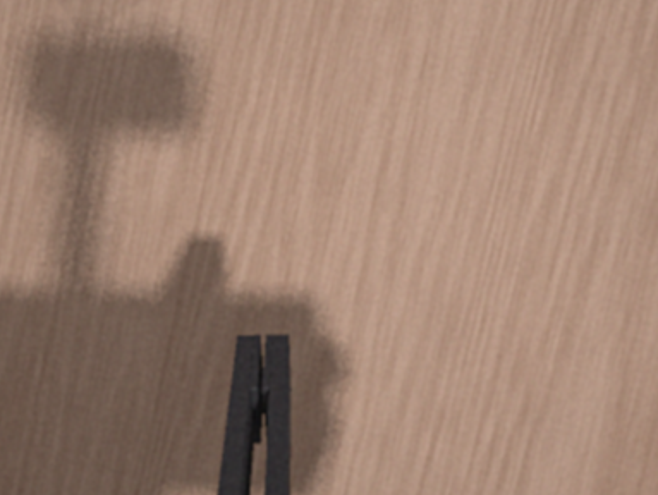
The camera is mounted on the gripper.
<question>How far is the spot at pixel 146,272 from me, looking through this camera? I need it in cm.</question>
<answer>26.1 centimetres</answer>
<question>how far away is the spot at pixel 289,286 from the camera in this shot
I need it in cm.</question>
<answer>25.4 centimetres</answer>
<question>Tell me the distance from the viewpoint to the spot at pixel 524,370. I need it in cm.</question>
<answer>24.6 centimetres</answer>
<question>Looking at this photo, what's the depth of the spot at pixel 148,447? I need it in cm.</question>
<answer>27.0 centimetres</answer>
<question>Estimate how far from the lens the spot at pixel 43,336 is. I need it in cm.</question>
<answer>27.0 centimetres</answer>
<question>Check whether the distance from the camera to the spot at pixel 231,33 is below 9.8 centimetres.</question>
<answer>no</answer>
